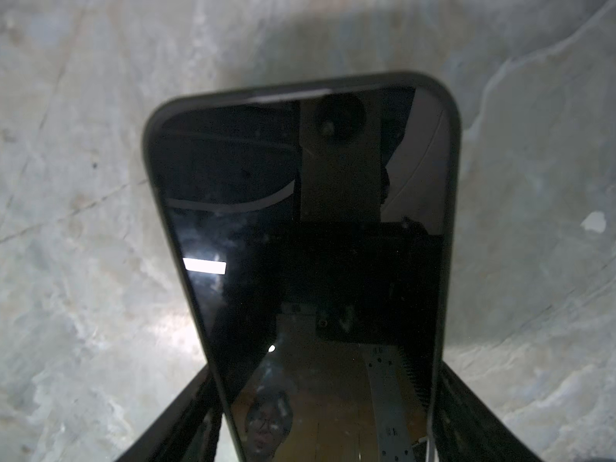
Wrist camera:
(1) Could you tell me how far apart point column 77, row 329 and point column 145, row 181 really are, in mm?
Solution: Straight line: 69 millimeters.
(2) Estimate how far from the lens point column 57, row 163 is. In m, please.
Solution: Somewhere near 0.097 meters.
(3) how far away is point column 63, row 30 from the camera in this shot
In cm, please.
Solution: The camera is 8.6 centimeters from point column 63, row 30.
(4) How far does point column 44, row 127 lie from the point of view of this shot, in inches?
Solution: The camera is 3.7 inches from point column 44, row 127.
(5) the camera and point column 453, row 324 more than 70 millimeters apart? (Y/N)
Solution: Y.
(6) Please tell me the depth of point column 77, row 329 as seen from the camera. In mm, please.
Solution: It's 114 millimeters away.
